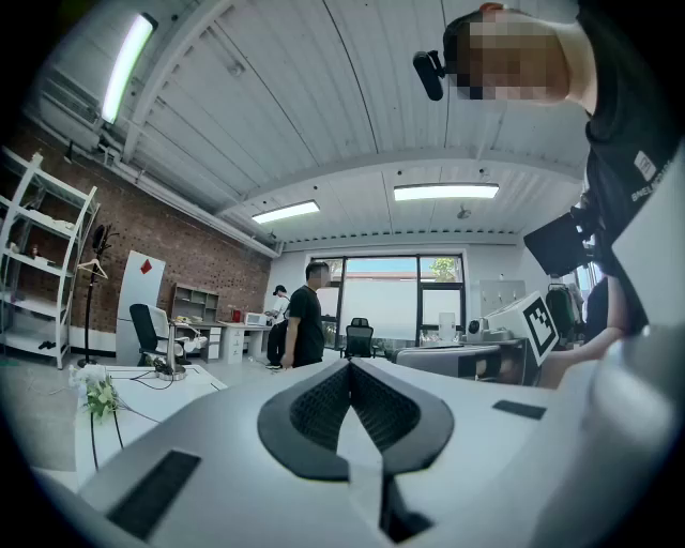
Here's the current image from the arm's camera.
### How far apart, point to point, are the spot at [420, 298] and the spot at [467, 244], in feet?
The distance is about 5 feet.

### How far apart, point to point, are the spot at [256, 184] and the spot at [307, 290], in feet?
The distance is about 6 feet.

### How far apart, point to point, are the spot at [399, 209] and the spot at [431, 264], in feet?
The distance is about 5 feet.

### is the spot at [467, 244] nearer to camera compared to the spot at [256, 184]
no

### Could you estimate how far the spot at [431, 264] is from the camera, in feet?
Maybe 10 feet.

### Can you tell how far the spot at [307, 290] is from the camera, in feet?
That's 5 feet.

